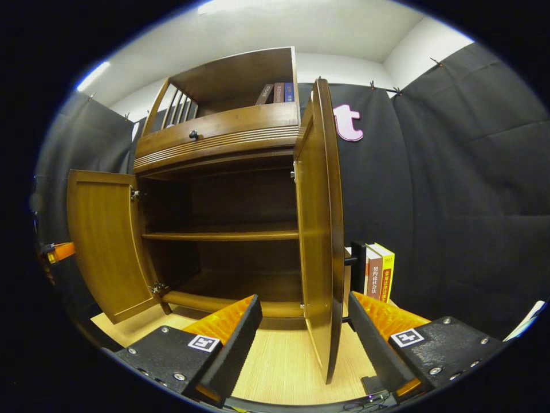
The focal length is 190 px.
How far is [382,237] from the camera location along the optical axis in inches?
36.25

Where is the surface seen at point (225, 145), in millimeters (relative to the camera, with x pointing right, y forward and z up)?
(-139, 467, 186)

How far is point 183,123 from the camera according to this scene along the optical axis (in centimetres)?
49.7

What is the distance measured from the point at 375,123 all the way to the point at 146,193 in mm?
1308

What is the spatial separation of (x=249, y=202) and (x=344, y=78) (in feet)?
4.144

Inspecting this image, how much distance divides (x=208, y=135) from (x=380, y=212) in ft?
3.139

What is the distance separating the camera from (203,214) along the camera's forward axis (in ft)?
2.845

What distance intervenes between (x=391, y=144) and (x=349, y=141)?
0.277m

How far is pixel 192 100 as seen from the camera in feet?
2.849

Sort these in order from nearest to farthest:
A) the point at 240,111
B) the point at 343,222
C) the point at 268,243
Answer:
the point at 343,222 → the point at 240,111 → the point at 268,243

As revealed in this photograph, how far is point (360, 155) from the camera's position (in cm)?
95.7

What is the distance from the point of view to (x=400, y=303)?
86.5 cm

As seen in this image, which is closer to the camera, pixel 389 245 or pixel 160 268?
pixel 160 268

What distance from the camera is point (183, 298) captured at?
22.01 inches

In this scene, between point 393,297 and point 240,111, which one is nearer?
point 240,111

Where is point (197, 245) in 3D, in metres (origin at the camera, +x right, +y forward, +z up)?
(-0.408, 0.878, -0.221)

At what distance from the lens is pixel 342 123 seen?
0.975m

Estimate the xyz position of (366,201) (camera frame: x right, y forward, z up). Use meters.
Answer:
(0.513, 0.946, 0.034)

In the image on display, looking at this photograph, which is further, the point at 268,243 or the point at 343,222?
the point at 268,243

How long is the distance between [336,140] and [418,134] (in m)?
1.105

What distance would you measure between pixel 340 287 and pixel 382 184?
99.4 cm

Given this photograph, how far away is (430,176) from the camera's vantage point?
2.426 feet

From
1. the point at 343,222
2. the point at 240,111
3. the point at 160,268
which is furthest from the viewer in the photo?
the point at 160,268
